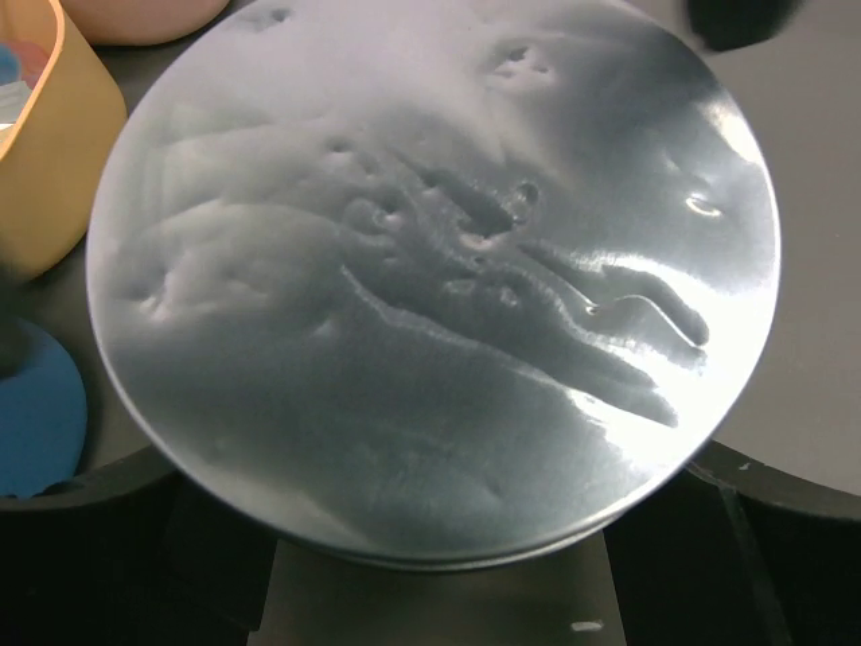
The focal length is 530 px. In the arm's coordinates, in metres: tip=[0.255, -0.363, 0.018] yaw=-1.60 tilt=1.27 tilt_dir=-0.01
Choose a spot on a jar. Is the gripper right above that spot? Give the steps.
Jar: at (431, 283)
Spot straight below the gripper: (440, 391)
Offset right in the image ≈ 0.004 m
Offset up in the image ≈ -0.013 m, ignoring height (the point only appears above the landing spot because of the viewpoint)
Image right, in the arm's axes = (cos(yaw), sin(yaw)) = (cos(-1.60), sin(-1.60)) = (-0.029, -1.000)
Image up, in the arm's axes = (-sin(yaw), cos(yaw)) = (1.000, -0.029)
Move = offset right × image right + offset up × image up = 0.004 × (-0.029, -1.000) + (-0.013) × (1.000, -0.029) = (-0.013, -0.004) m
Goal = tip + move = (0.255, -0.363) + (-0.013, -0.004) = (0.242, -0.367) m
Length of the move = √((-0.013)² + (-0.004)²) = 0.014 m
Lined up (within 0.02 m)? 0.014 < 0.02, so yes
